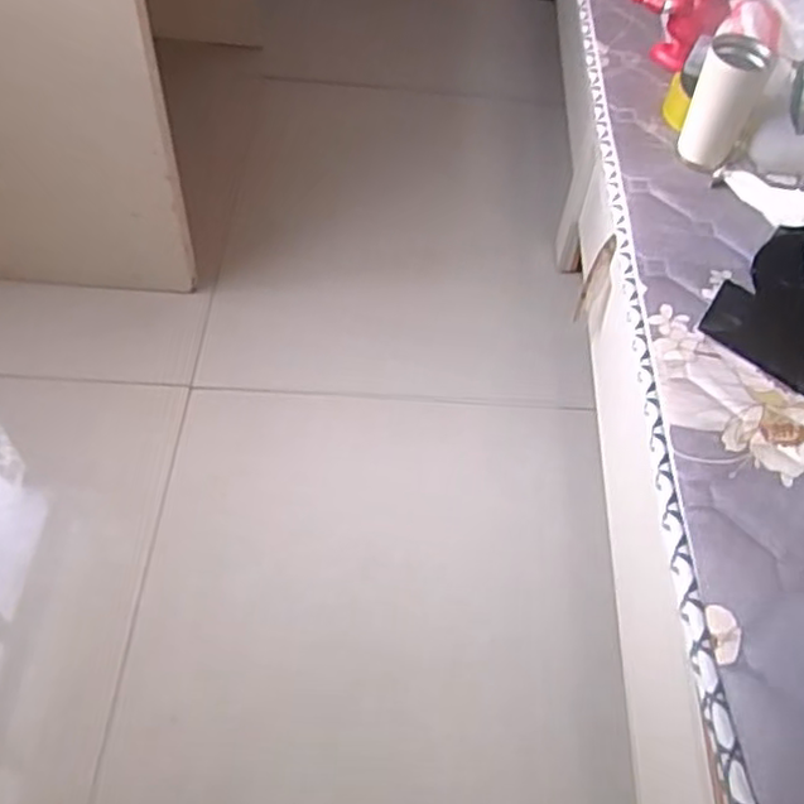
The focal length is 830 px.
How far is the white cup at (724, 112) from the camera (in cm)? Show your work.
Edge pixels: (746, 37), (701, 171)
True span ≈ 19.1 cm
Span in the image = √((746 - 701)² + (171 - 37)²) = 141 px
Depth = focal length · true span / span in the image = 830 · 19.1 / 141 = 112.4 cm
